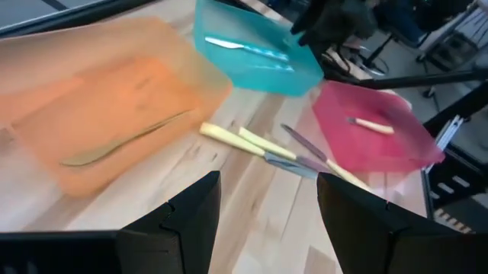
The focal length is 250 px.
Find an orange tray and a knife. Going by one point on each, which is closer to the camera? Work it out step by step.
Orange tray: pixel (126, 76), depth ≈ 38.5 cm
Knife: pixel (267, 52), depth ≈ 59.3 cm
Compare the depths: 38.5 < 59.3
Closer to the camera: orange tray
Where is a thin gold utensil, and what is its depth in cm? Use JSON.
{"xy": [92, 155], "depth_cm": 29.5}
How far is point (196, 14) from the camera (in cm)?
49.8
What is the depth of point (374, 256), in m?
0.066
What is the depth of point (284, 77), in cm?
48.3
